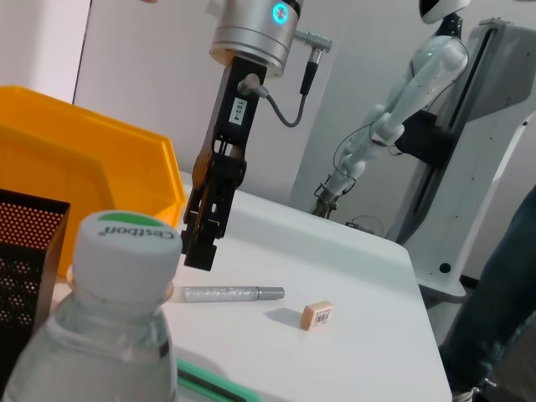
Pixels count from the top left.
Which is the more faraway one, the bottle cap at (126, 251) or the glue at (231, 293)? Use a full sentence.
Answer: Depth comparison of the bottle cap at (126, 251) and the glue at (231, 293): the farther is the glue.
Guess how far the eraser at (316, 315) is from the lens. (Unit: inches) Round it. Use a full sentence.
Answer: Measured from the camera, the eraser at (316, 315) is 19 in away.
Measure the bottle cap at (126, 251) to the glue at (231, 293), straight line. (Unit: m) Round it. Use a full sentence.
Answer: In the real scene, the bottle cap at (126, 251) and the glue at (231, 293) are separated by 0.35 m, point to point.
